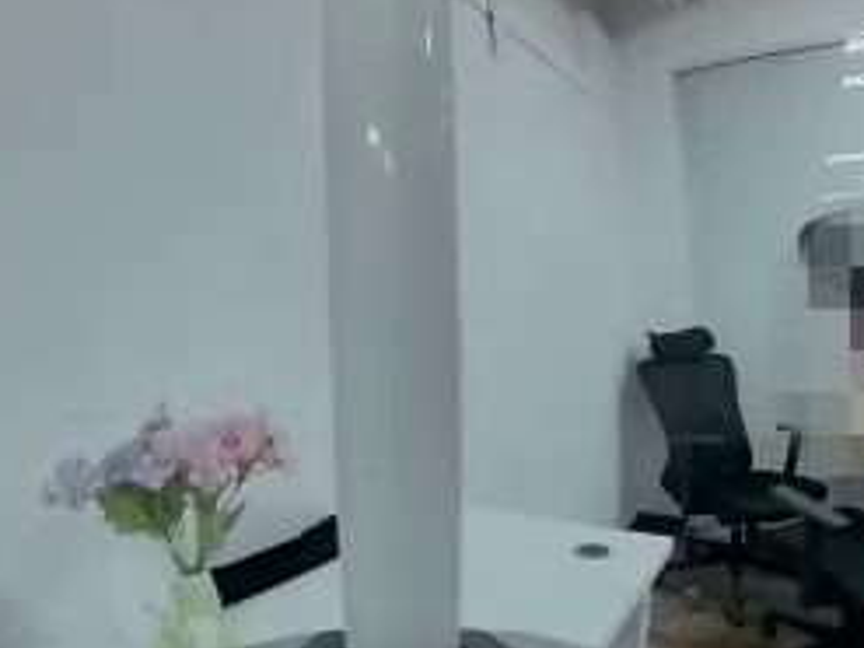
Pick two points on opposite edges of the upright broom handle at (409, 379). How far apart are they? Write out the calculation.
True span ≈ 2.0 cm
Edges: (333, 381), (455, 378)
Span in the image = √((455 − 333)² + (381 − 378)²) = 122 px
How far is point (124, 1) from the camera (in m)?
0.653
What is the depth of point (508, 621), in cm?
65.0
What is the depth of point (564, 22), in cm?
184.0
